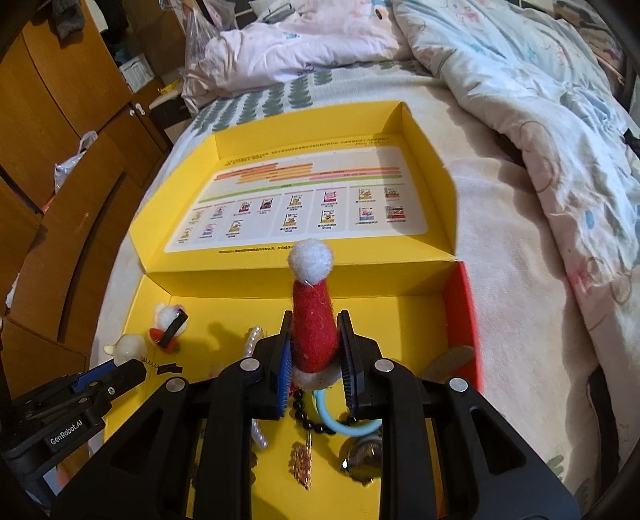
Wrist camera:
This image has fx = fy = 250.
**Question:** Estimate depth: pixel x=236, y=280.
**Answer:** 228 mm

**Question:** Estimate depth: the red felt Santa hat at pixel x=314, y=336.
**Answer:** 90 mm

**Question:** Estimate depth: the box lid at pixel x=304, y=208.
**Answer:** 245 mm

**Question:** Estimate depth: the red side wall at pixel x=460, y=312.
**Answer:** 160 mm

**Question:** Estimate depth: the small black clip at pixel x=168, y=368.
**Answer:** 223 mm

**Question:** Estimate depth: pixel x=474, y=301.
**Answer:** 194 mm

